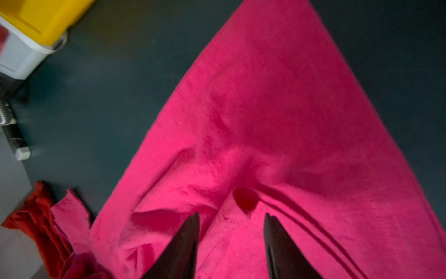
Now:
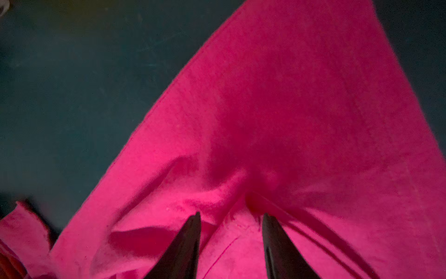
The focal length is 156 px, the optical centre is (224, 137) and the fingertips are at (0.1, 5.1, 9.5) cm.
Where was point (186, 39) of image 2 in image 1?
[185, 55]
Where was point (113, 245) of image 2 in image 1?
[134, 222]
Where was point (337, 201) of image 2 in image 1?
[307, 183]
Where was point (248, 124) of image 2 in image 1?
[232, 119]
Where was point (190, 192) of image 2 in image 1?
[191, 178]
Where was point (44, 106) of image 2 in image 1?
[88, 112]
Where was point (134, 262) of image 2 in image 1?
[149, 236]
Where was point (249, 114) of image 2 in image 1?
[232, 111]
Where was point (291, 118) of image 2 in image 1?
[265, 113]
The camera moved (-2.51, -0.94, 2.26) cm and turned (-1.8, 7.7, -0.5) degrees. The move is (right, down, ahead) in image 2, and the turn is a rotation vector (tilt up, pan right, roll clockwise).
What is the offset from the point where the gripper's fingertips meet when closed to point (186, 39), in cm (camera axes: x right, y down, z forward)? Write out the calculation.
Match in image 1: (185, 55)
Lens distortion: small
With the camera's turn undone = (185, 55) rotated by (1.8, -7.7, 0.5) degrees = (162, 44)
Disparity in x = 162 - 186 = -24 px
Pixels from centre = 162 - 224 = -62 px
Depth = (focal length * move right - pixels from centre * move ahead) / disparity = (156 * (-2.51) - (-62) * 2.26) / (-24) = (-391.56 - (-140.12)) / (-24) = -251.44 / (-24) = 10.5 cm
Right of the camera: about -2.6 cm
Down from the camera: about -6.1 cm
From the fingertips = (right, down, depth) - fingertips = (-2.6, -6.1, 10.5) - (0.1, 5.1, 9.5) = (-2.7, -11.2, 1.0) cm
Would the fingertips close on that exact spot? no
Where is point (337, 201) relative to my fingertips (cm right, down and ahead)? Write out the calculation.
Match in image 1: (307, 183)
Lens distortion: small
With the camera's turn undone = (307, 183) rotated by (1.8, -7.7, 0.5) degrees = (281, 176)
Disparity in x = 281 - 337 = -56 px
Pixels from centre = 281 - 224 = 57 px
Depth = (focal length * move right - pixels from centre * move ahead) / disparity = (156 * (-2.51) - 57 * 2.26) / (-56) = (-391.56 - 128.82) / (-56) = -520.38 / (-56) = 9.3 cm
Right of the camera: about 6.7 cm
Down from the camera: about 3.5 cm
From the fingertips = (right, down, depth) - fingertips = (6.7, 3.5, 9.3) - (0.1, 5.1, 9.5) = (6.6, -1.6, -0.2) cm
Would the fingertips close on that exact spot? no
